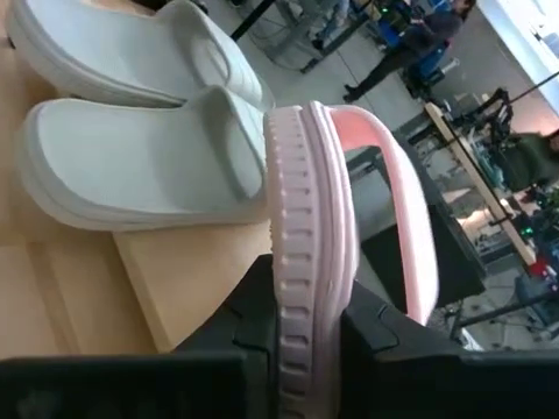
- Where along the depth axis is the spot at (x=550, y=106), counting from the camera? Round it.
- 399cm
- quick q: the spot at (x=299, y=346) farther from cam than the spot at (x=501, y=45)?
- no
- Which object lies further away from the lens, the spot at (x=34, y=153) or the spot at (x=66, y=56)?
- the spot at (x=66, y=56)
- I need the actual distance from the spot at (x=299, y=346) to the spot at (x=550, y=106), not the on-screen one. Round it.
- 494cm
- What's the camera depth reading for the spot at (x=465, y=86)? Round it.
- 459cm
